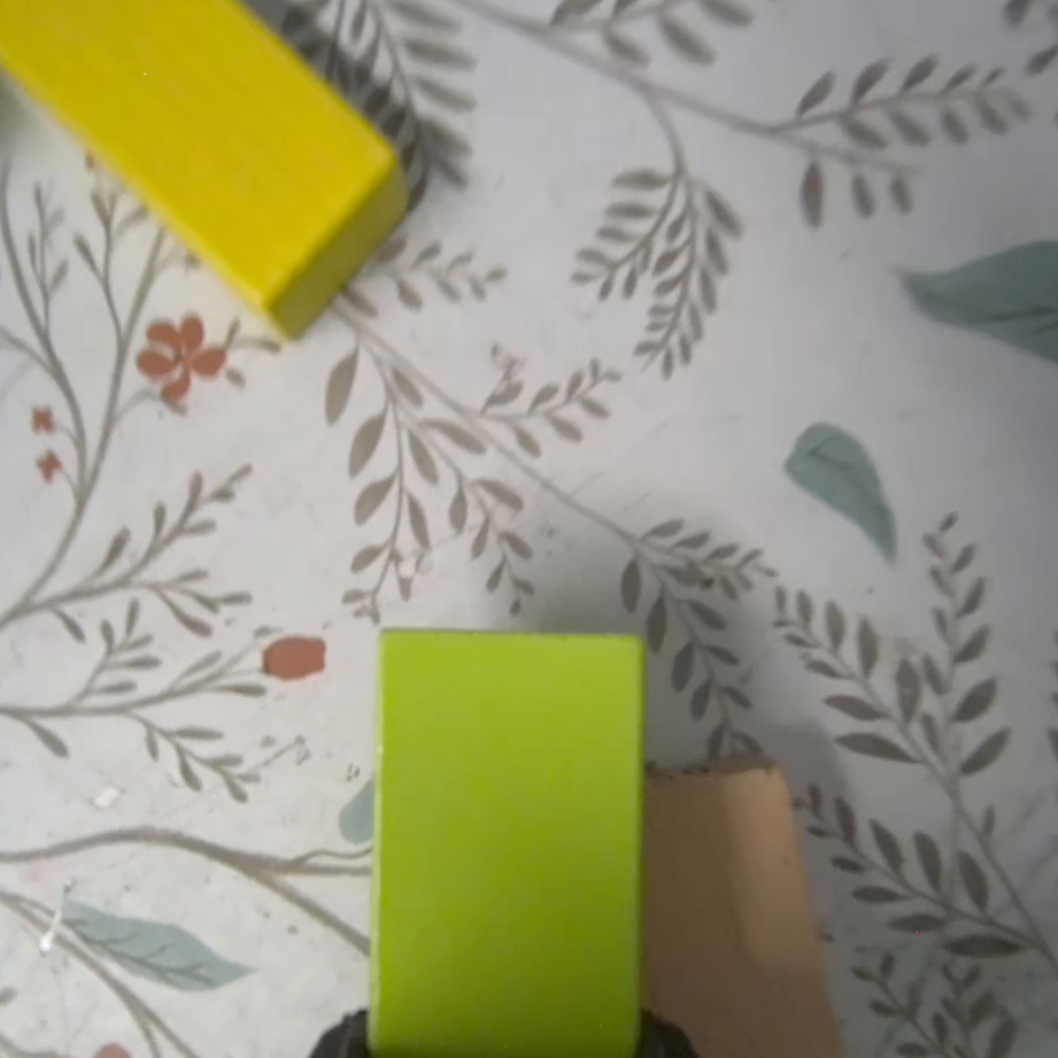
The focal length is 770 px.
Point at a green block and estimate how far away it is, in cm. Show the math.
Position in the image: (510, 719)
Endpoints: (374, 924), (637, 927)
Span in the image = √((637 - 374)² + (927 - 924)²) = 263 px
True span ≈ 2.9 cm
Depth = focal length × true span / span in the image = 770 × 2.9 / 263 = 8.5 cm
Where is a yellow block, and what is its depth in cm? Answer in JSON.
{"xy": [188, 98], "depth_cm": 10.9}
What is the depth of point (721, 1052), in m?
0.104
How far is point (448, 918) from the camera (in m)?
0.085
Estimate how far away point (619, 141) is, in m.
0.124
